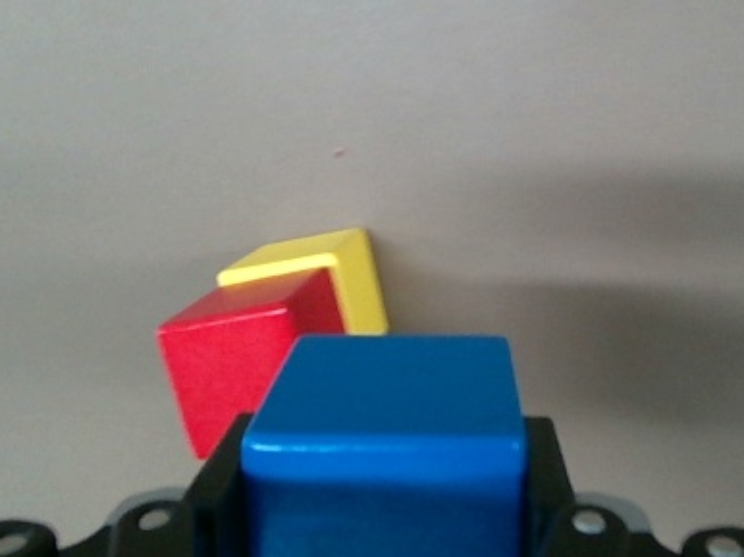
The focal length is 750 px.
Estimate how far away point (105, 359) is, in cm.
36.8
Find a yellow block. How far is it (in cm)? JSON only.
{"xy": [342, 251], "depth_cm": 30.2}
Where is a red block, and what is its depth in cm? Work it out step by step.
Pixel: (226, 345)
Edges: (177, 396), (318, 270)
Size in the image = √((318 - 177)² + (396 - 270)²) = 189 px
Actual size ≈ 6.4 cm
Distance = focal length × actual size / size in the image = 750 × 6.4 / 189 = 25.4 cm
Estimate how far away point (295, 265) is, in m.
0.292
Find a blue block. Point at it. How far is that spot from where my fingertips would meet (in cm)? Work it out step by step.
Where the fingertips would meet: pixel (398, 457), depth ≈ 16.4 cm
Blue block: pixel (386, 442), depth ≈ 12.8 cm
Forward = object depth - fingertip depth = 12.8 - 16.4 = -3.6 cm
Right of the fingertips ≈ 0.0 cm
Down from the fingertips ≈ -1.6 cm
Straight-line distance = √(forward² + right² + down²) = √((-3.6)² + 0.0² + (-1.6)²) = 3.9 cm
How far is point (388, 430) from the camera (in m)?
0.130
